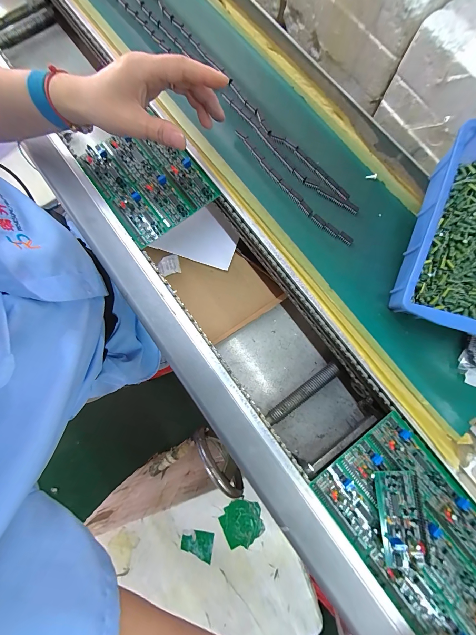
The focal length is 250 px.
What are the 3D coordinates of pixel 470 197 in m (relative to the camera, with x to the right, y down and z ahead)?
(0.252, -0.130, 0.272)

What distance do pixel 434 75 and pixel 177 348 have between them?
19.11 inches

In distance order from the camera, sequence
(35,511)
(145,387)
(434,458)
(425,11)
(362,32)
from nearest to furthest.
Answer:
(35,511) < (434,458) < (425,11) < (362,32) < (145,387)

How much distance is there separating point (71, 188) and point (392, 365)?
0.451 meters

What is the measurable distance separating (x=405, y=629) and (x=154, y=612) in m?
0.244

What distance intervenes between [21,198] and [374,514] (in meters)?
0.489

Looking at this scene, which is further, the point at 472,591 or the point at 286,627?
the point at 286,627

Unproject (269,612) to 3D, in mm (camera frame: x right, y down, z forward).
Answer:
(58, 534, 453)

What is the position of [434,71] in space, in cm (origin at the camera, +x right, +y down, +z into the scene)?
(25.8, -32.2, 32.8)

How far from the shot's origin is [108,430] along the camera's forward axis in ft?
2.896

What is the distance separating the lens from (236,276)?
416 mm

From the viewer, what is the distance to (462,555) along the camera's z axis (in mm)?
255

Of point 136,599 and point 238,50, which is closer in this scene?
point 136,599

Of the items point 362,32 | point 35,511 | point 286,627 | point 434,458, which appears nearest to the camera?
point 35,511

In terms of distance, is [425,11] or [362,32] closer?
[425,11]

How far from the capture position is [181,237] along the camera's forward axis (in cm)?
42.1

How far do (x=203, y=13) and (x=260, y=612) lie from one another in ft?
3.306

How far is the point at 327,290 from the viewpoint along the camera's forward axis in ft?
0.958

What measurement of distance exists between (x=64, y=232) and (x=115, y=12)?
0.402 metres

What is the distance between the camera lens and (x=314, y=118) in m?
0.355

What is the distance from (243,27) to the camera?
38.8 centimetres

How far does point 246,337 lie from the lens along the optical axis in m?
0.401

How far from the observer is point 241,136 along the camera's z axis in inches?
13.27
